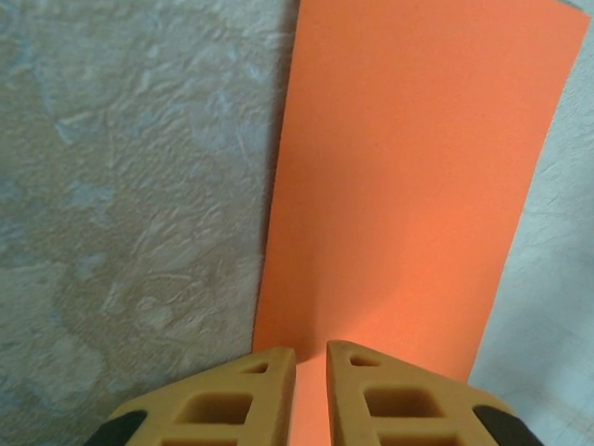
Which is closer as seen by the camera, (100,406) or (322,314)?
(100,406)

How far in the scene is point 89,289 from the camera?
2.43 inches

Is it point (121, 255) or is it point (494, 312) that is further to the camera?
point (494, 312)

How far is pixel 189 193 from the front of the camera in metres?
0.07

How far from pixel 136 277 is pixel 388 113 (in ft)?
0.18

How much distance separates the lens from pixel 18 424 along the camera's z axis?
6.3cm

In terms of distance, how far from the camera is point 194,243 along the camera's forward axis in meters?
0.07

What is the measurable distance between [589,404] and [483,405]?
1.119 ft

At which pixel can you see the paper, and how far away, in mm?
(412,168), 94 mm

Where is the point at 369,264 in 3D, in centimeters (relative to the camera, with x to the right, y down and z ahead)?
(1.7, 1.0, 9.8)

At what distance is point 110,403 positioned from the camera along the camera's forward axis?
0.07 metres

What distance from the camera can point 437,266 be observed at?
11.7 cm

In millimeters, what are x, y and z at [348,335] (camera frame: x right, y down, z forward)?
(13, 28, 104)

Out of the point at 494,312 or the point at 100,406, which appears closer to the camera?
the point at 100,406

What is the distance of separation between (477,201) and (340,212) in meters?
0.05

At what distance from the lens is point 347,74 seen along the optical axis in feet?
0.24

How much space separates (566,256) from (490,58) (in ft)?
0.38

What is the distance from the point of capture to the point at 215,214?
69 mm
